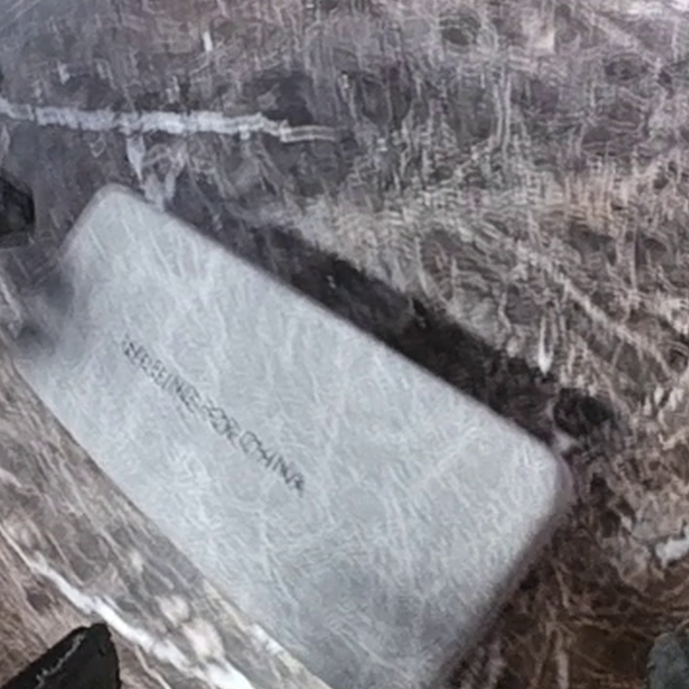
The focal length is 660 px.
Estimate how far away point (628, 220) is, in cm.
16.2
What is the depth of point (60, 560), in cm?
19.6
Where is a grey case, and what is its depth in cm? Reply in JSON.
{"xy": [350, 498], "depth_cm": 13.1}
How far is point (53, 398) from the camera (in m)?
0.171
